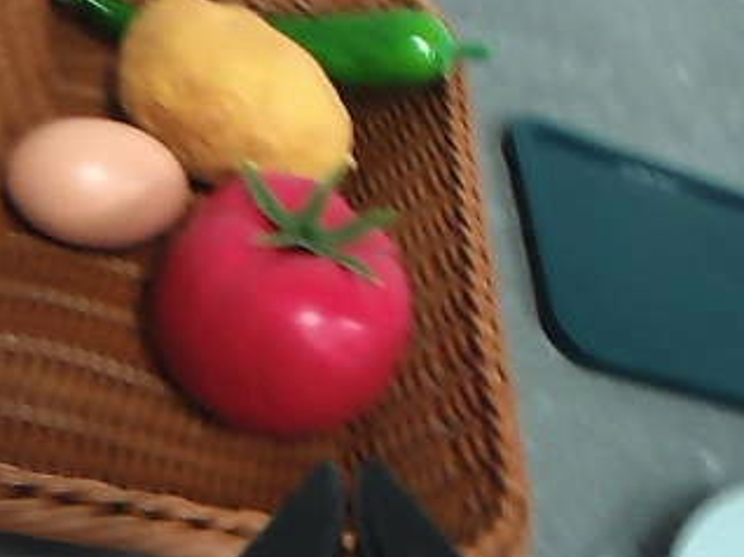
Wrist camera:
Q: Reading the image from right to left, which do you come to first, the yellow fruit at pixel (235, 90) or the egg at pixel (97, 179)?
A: the yellow fruit
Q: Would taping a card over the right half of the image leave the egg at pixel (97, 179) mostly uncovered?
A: yes
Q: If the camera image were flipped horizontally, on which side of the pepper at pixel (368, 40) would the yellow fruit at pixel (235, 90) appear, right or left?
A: right
